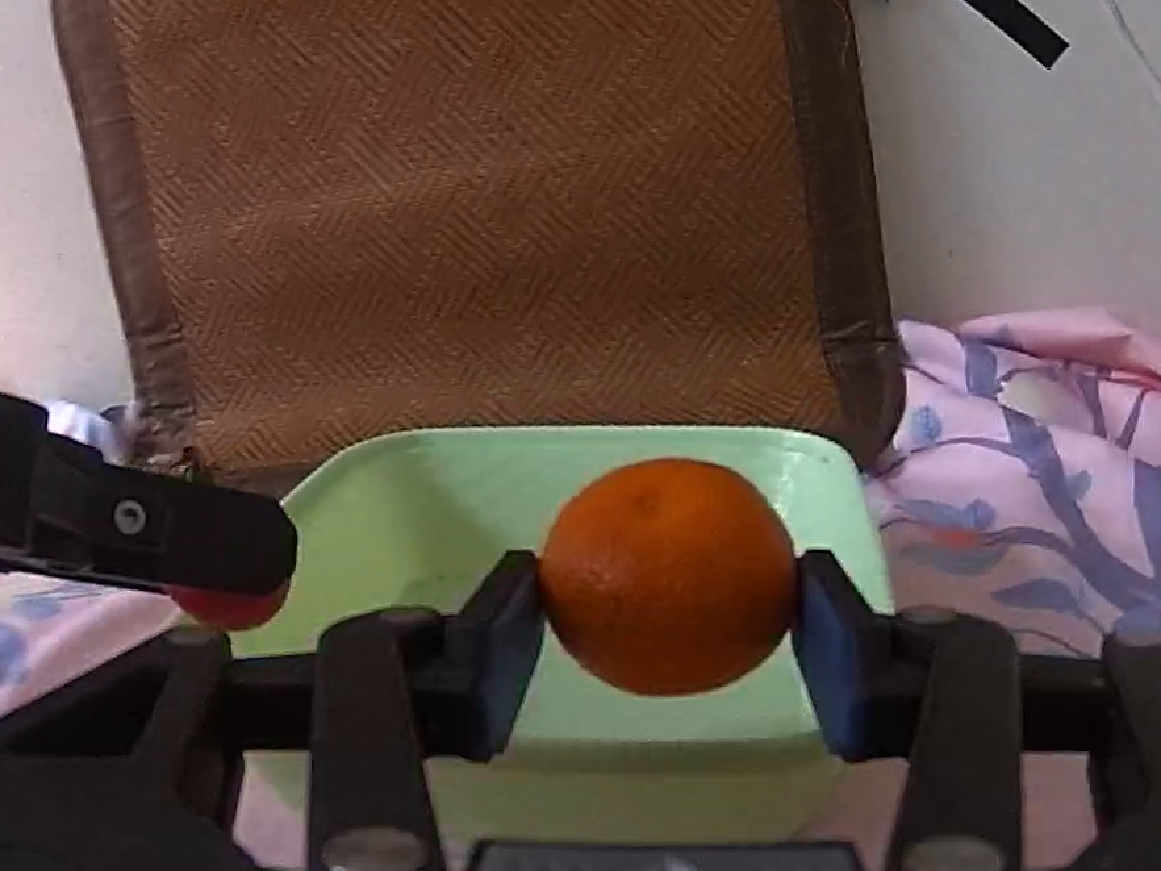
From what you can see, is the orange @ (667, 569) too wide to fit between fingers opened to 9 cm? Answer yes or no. No.
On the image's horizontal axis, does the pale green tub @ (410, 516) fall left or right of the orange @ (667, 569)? Left.
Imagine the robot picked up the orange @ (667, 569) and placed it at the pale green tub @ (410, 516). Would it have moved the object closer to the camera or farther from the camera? Farther.
